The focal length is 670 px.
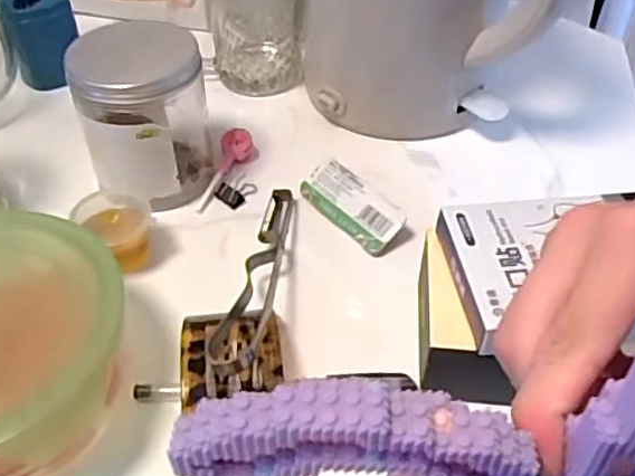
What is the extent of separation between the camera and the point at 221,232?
1.454 feet

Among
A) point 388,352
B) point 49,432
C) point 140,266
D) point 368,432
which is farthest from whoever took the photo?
point 140,266

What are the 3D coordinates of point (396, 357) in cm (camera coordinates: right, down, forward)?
(4.3, 6.4, 36.6)

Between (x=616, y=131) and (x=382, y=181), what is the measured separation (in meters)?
0.188

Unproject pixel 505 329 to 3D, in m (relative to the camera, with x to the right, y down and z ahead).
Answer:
(0.064, 0.031, 0.230)

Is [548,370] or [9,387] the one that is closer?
[548,370]

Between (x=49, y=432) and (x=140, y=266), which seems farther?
(x=140, y=266)

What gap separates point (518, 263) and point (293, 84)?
29.4 cm

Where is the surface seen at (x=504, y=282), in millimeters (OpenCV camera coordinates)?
(89, 21, 320)

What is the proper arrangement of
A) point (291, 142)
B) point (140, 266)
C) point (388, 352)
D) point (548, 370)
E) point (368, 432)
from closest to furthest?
point (368, 432) → point (548, 370) → point (388, 352) → point (140, 266) → point (291, 142)

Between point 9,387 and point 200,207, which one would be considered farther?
point 200,207

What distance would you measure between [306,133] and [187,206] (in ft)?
0.376

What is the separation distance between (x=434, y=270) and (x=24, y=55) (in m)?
0.390

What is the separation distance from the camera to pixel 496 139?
1.687 feet

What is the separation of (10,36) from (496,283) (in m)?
0.428

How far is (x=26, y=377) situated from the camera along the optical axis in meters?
0.294

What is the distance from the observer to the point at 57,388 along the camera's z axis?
29.0cm

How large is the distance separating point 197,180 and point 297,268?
105 mm

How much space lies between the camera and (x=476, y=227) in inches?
13.62

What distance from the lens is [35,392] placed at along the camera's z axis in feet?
0.945

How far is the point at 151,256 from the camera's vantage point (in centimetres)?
42.5

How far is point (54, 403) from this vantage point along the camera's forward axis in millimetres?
285

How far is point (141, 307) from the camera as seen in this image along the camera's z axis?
0.403 metres
